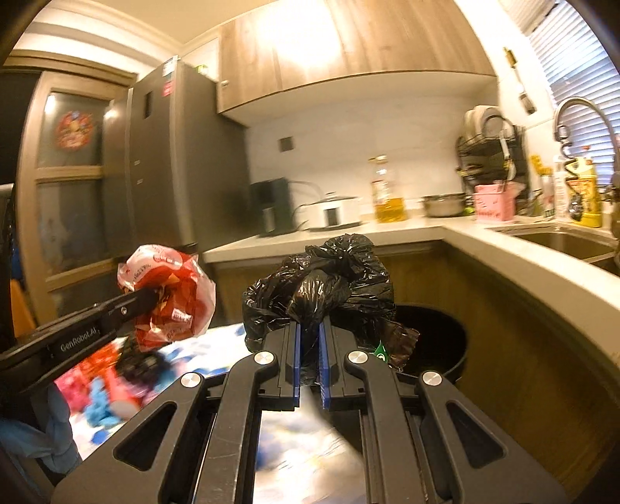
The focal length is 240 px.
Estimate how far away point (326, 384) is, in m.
0.072
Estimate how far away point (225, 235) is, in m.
1.175
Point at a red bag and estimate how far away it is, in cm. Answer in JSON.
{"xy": [184, 312], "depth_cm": 15.0}
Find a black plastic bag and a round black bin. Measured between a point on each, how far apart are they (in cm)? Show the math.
Black plastic bag: pixel (339, 277), depth: about 13.6 cm
Round black bin: pixel (440, 351), depth: about 33.4 cm
Offset across the image: about 25.2 cm
Depth offset = 33.4 - 13.6 = 19.8 cm
Distance = sqrt(offset across the image^2 + depth offset^2) = sqrt(25.2^2 + 19.8^2) = 32.0 cm
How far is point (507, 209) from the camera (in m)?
0.571
